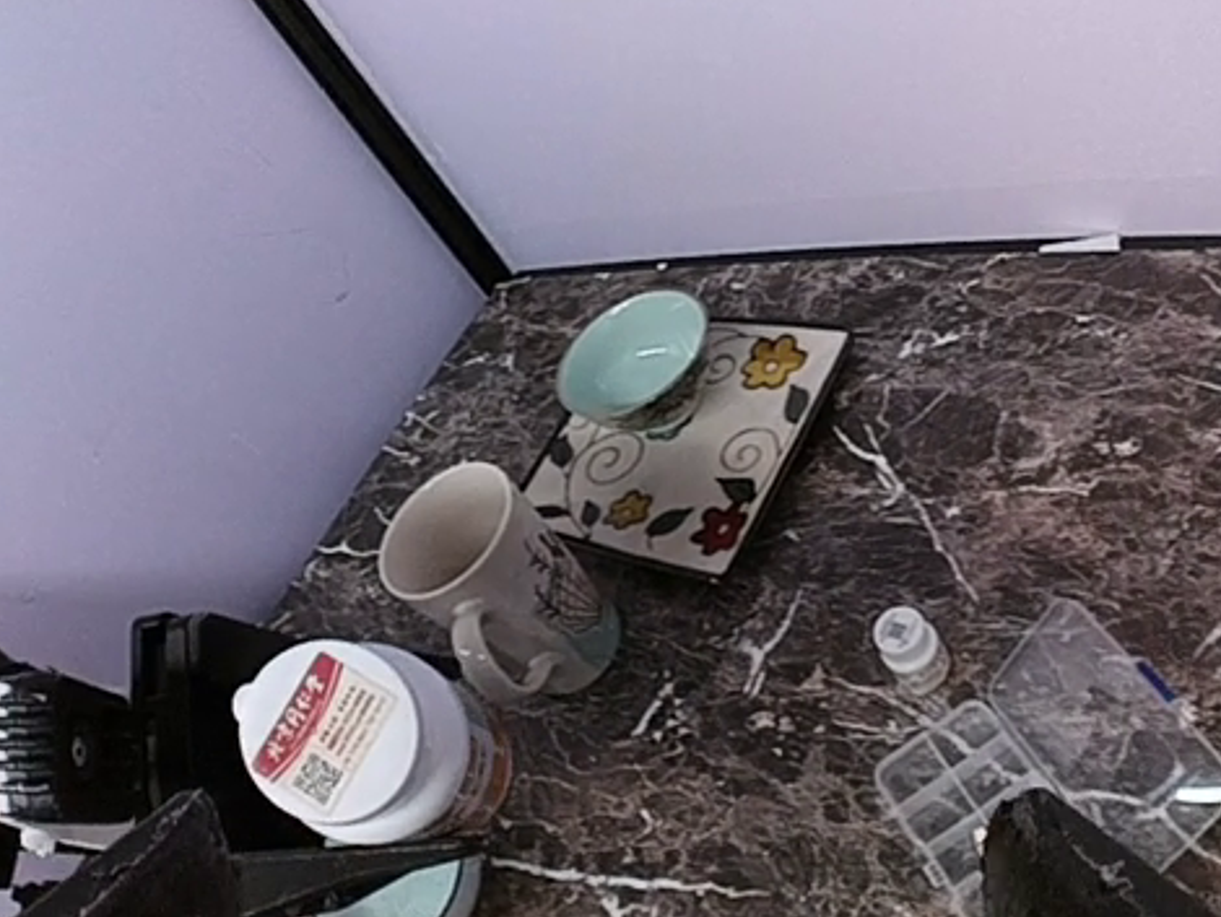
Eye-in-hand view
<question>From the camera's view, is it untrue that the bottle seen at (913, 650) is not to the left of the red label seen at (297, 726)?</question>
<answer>no</answer>
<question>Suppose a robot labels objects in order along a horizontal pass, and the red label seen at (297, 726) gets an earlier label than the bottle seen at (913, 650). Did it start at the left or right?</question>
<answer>left</answer>
